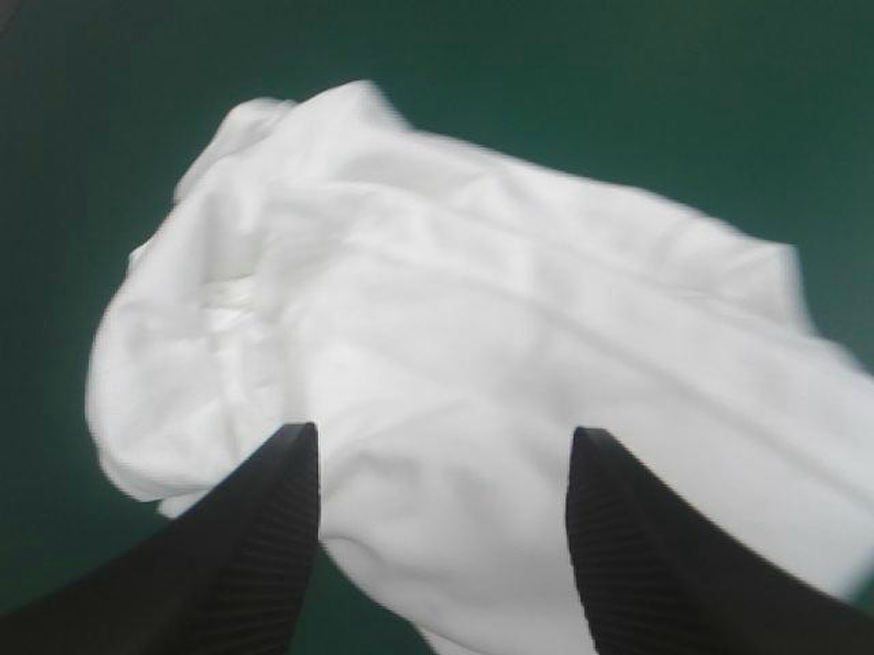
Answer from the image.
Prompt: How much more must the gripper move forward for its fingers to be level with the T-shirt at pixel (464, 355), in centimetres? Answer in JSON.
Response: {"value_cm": 12.5}

